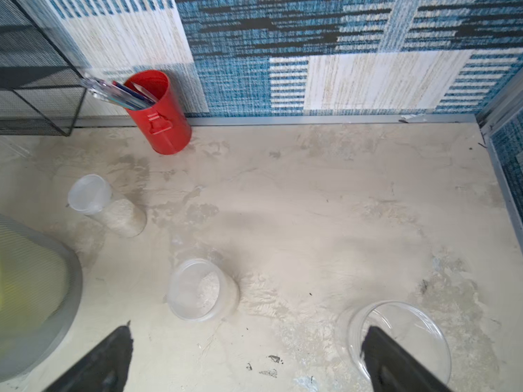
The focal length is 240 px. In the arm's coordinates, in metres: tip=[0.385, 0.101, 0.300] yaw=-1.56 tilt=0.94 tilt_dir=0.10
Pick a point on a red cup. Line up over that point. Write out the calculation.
Red cup: at (162, 122)
Spot straight below the gripper: (275, 341)
Error right in the picture ≈ -0.185 m
Error up in the picture ≈ 0.327 m
Picture right, in the arm's axes = (cos(yaw), sin(yaw)) = (cos(-1.56), sin(-1.56)) = (0.011, -1.000)
Picture up, in the arm's axes = (-sin(yaw), cos(yaw)) = (1.000, 0.011)
Move = error right × picture right + error up × picture up = -0.185 × (0.011, -1.000) + 0.327 × (1.000, 0.011) = (0.325, 0.189) m
Target = tip + move = (0.385, 0.101) + (0.325, 0.189) = (0.710, 0.290) m
Length of the move = √(0.325² + 0.189²) = 0.376 m
Already lined up (within 0.02 m)? 0.376 ≥ 0.02, so no
